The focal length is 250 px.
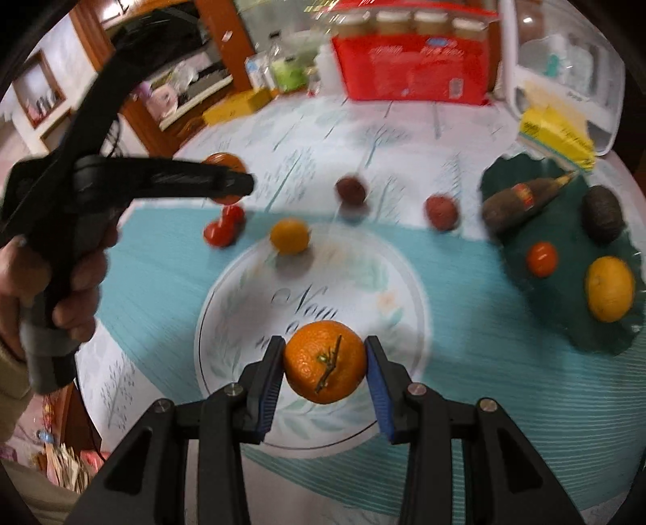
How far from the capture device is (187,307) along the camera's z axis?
22.8 cm

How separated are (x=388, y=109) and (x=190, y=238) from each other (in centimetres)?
38.6

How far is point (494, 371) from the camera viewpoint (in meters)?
0.133

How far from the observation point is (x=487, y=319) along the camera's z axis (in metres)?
0.153

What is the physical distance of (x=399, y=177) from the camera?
249 millimetres

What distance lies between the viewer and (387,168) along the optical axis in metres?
0.262

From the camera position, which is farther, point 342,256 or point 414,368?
point 342,256

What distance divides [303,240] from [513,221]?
17.4 centimetres

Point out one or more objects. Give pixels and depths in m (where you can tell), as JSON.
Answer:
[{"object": "tomato", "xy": [542, 258]}, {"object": "avocado", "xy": [602, 213]}, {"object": "lemon", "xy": [609, 288]}, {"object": "green dish", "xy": [521, 177]}, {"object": "stemmed orange", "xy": [324, 363], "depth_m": 0.100}]

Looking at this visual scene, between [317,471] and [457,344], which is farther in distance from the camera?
[457,344]

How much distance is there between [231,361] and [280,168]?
25.4 cm

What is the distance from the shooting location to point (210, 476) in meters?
0.041

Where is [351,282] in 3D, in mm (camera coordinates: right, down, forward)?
(22, 4, 198)

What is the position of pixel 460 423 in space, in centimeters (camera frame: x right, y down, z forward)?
(4.5, 4.8, 6.2)

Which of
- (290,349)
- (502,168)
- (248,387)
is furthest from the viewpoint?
(502,168)

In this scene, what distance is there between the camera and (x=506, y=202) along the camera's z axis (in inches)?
5.57

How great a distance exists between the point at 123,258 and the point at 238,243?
26.6 centimetres

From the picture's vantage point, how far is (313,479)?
12.6cm
